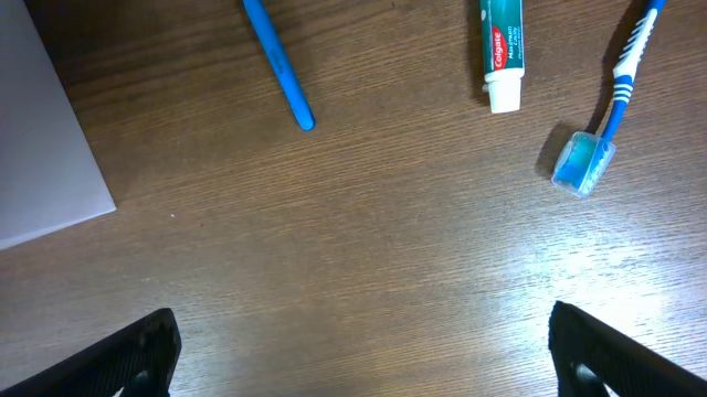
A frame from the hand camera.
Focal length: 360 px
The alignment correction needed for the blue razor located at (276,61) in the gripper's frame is two inches to the left and two inches up.
